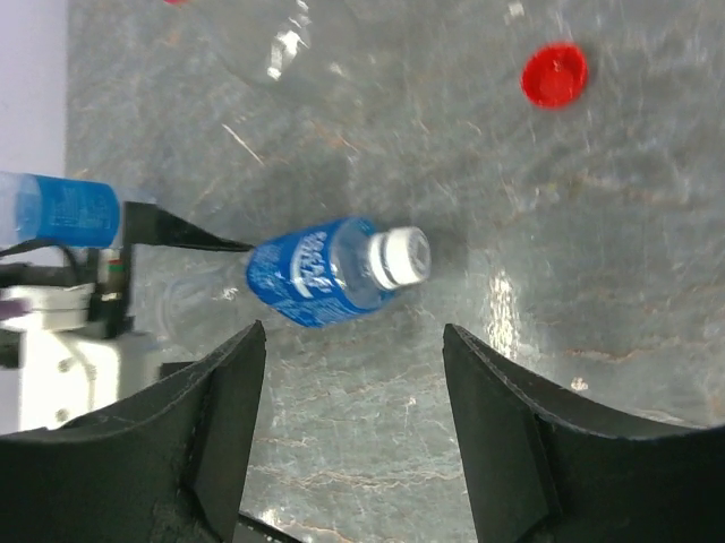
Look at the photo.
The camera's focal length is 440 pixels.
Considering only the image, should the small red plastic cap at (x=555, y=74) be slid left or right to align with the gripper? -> Left.
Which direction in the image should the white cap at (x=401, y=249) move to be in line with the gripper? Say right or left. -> Left.
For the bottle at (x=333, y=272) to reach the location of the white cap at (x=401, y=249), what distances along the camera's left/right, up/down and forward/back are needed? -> 0.034 m right, then 0.011 m up, then 0.002 m back.
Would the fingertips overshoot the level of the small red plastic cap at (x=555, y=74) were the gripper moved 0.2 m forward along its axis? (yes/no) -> Yes.
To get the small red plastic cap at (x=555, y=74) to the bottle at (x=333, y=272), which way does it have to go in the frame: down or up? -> Down.
